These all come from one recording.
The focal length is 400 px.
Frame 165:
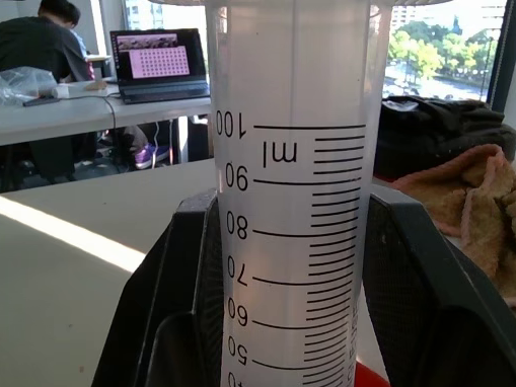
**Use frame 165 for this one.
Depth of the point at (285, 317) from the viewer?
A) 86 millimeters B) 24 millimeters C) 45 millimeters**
A) 86 millimeters

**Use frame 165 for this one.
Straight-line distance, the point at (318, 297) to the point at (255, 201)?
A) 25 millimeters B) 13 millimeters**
A) 25 millimeters

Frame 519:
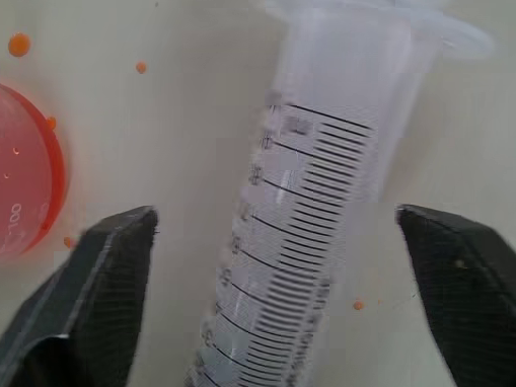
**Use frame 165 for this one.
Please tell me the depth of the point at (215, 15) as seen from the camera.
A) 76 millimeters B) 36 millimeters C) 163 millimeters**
A) 76 millimeters

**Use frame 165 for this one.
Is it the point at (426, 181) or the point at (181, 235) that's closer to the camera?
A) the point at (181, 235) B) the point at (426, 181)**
A) the point at (181, 235)

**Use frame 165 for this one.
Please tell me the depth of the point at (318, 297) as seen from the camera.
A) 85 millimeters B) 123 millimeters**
A) 85 millimeters

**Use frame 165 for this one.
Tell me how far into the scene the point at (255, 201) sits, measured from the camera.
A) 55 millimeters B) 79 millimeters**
B) 79 millimeters

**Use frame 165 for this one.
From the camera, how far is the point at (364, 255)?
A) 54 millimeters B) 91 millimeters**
B) 91 millimeters

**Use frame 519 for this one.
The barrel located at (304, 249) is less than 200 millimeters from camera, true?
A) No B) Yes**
B) Yes

